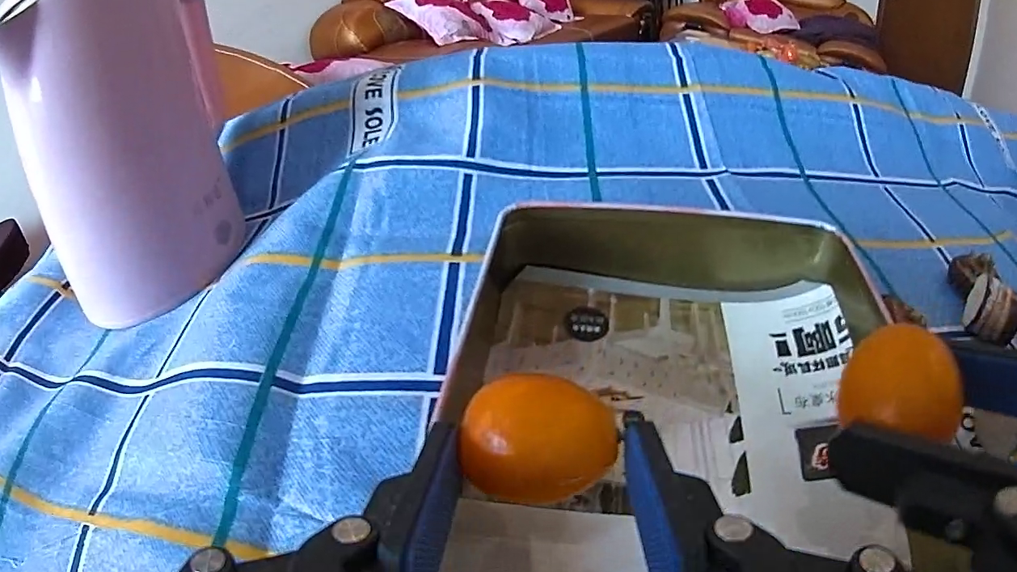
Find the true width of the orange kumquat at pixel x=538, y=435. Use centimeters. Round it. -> 4cm, roughly.
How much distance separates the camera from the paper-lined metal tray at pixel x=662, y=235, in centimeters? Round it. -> I'd say 20cm.
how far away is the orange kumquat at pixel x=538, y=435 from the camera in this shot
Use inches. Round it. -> Approximately 4in.
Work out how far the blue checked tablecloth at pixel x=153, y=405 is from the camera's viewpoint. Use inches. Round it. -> About 7in from the camera.
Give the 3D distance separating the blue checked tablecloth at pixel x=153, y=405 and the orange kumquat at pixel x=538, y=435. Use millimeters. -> The distance is about 191mm.
